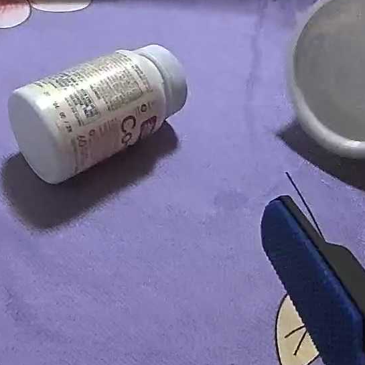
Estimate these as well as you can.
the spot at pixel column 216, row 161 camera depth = 8.7 in
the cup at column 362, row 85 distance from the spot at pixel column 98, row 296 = 6.8 in
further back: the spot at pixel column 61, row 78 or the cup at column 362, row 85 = The cup at column 362, row 85
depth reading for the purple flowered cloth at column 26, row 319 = 5.8 in
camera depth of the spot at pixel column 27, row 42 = 10.3 in
